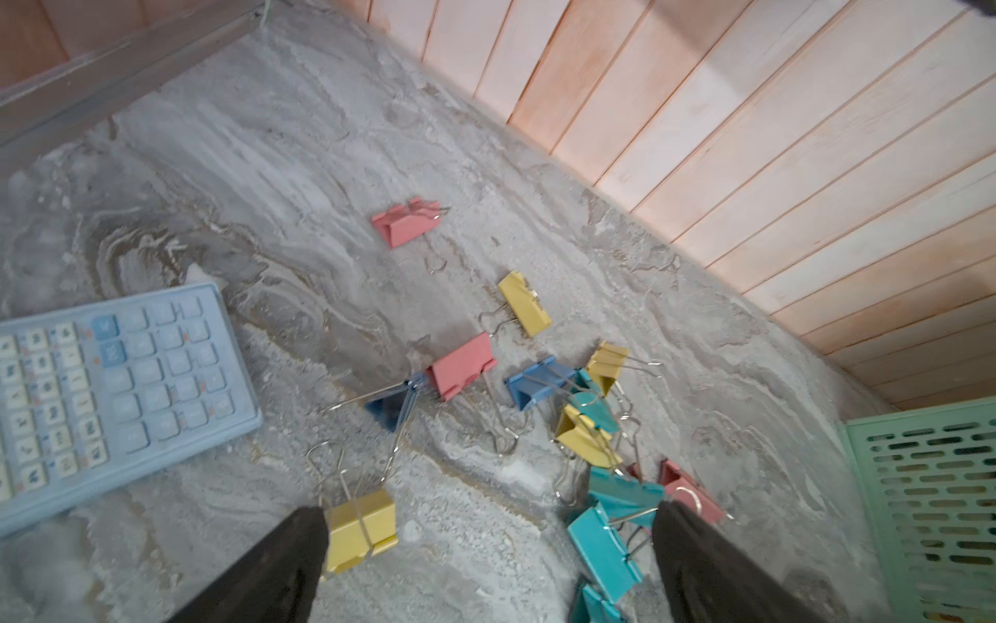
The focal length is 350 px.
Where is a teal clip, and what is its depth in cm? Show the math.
Position in the image: (596, 539)
Edges: (586, 564), (623, 543)
Size in the image = sqrt((623 - 586)^2 + (564 - 543)^2) = 43 px
Real size: about 2.7 cm
Distance from the camera = focal length * real size / size in the image = 350 * 2.7 / 43 = 22.0 cm
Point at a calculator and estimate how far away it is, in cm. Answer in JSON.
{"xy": [126, 390], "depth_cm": 15.4}
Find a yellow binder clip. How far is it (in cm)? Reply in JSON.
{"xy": [361, 522], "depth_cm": 17.1}
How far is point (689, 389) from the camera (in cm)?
35.0
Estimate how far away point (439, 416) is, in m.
0.23
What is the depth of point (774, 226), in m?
0.44
